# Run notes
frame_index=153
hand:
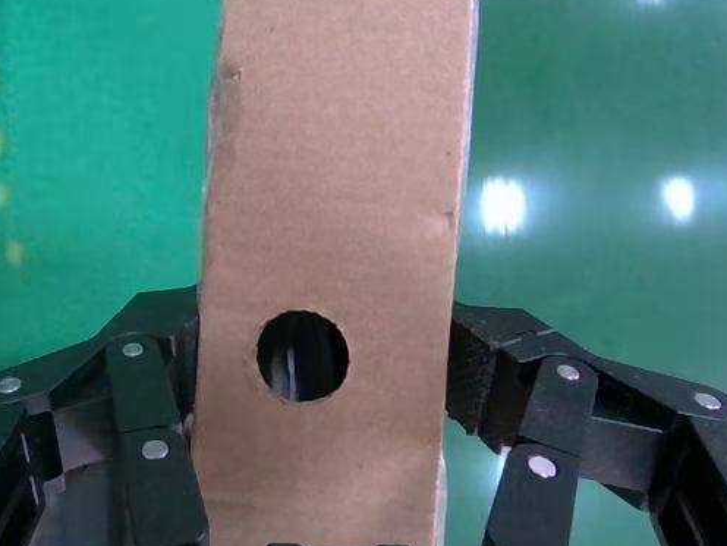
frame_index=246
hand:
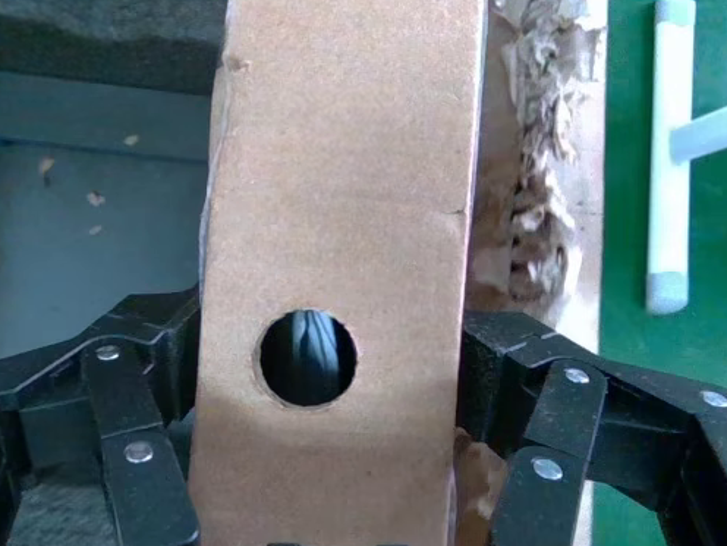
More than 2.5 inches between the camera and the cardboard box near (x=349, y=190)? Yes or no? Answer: yes
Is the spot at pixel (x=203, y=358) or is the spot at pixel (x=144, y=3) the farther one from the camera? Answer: the spot at pixel (x=144, y=3)
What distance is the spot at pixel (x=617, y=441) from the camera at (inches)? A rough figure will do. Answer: 4 inches
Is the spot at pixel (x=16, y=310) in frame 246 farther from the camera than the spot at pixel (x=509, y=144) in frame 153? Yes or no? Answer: no
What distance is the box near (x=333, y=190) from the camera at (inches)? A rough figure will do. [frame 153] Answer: 5 inches
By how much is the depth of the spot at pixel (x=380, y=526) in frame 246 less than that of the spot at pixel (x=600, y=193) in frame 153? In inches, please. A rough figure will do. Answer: 26 inches
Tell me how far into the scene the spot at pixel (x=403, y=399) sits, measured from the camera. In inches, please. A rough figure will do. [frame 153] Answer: 5 inches
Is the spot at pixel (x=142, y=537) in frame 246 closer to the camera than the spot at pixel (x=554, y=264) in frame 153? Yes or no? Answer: yes
